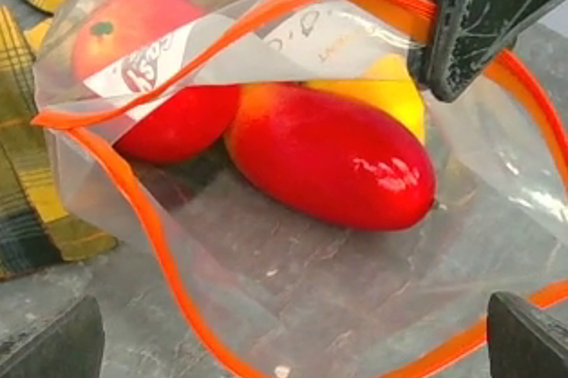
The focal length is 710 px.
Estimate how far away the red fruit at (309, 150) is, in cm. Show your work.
Physical span ≈ 10.7 cm
Endpoints: (231, 124), (435, 192)
Apparent span = √((435 − 231)² + (192 − 124)²) = 215 px
Distance from the camera = focal length × physical span / apparent span = 710 × 10.7 / 215 = 35.3 cm
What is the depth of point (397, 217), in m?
0.346
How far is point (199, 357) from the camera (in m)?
0.296
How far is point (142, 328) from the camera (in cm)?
29.8
